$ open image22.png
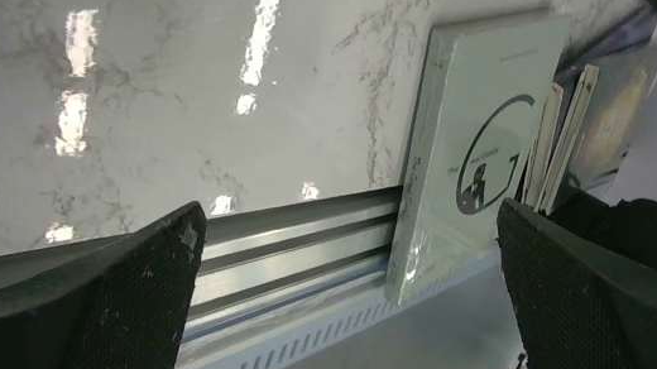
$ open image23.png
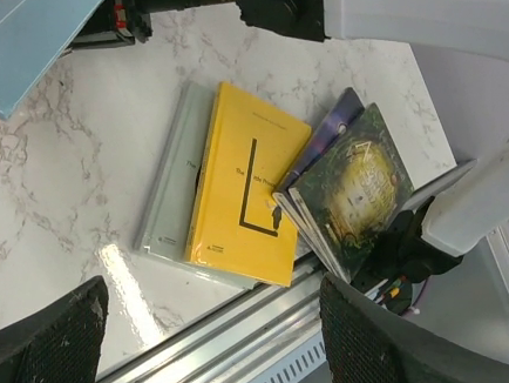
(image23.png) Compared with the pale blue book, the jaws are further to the right in the image.
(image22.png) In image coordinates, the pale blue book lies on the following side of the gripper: right.
